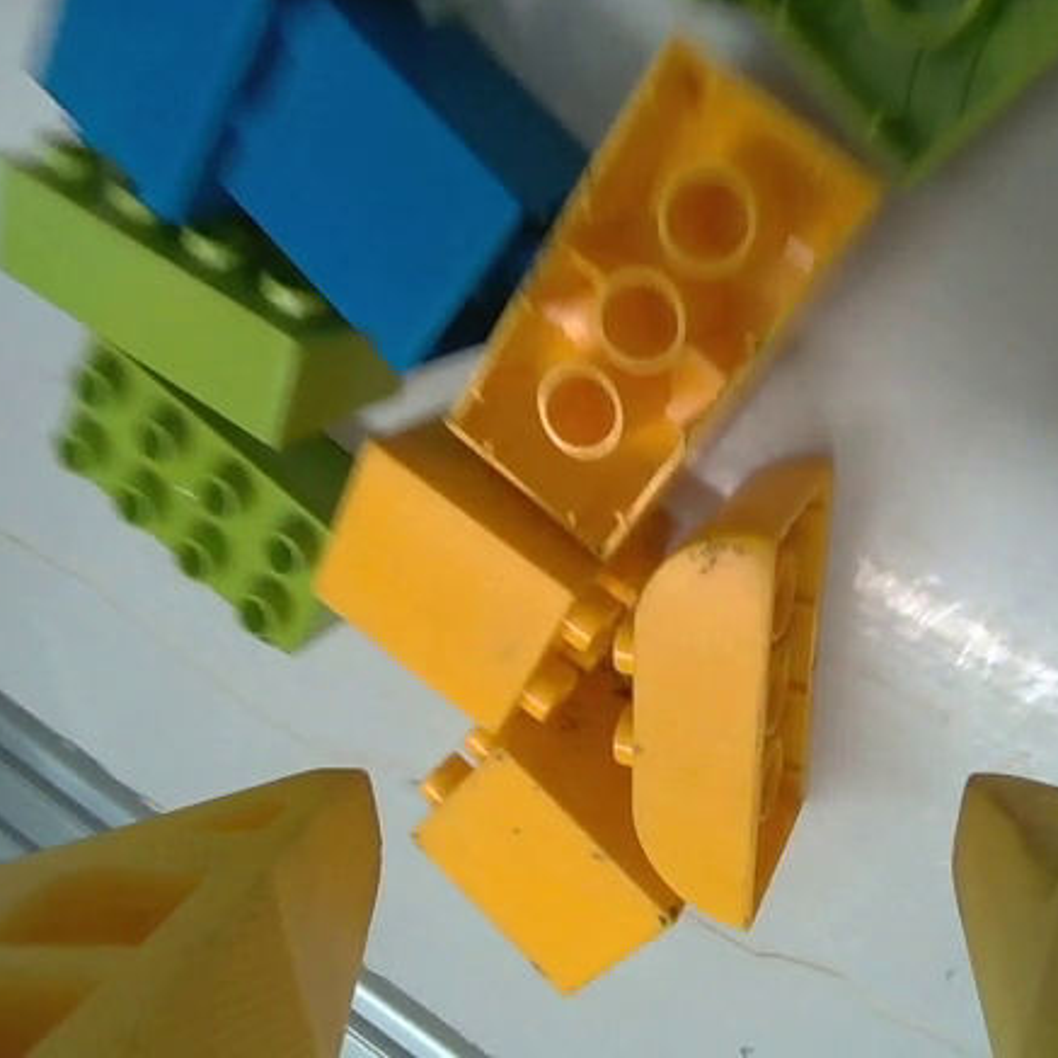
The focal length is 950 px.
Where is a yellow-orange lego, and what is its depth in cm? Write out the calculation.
Position in the image: (698, 233)
Edge pixels: (521, 488), (784, 108)
Span in pixels = sqrt((784 - 521)**2 + (488 - 108)**2) = 462 px
Real span ~ 6.3 cm
Depth = focal length * real span / span in pixels = 950 * 6.3 / 462 = 13.0 cm
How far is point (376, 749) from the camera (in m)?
0.205
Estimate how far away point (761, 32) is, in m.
0.128
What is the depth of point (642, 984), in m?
0.196
